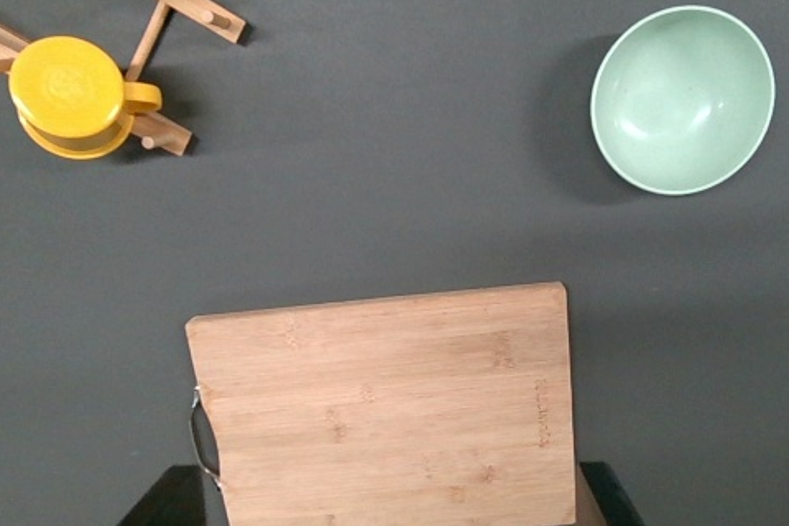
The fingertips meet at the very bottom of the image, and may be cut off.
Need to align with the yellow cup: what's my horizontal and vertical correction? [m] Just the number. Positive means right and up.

(-0.223, +0.142)

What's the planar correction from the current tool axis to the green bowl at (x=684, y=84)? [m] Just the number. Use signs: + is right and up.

(+0.208, +0.173)

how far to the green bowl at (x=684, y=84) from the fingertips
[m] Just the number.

0.444

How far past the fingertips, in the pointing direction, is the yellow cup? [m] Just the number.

0.264

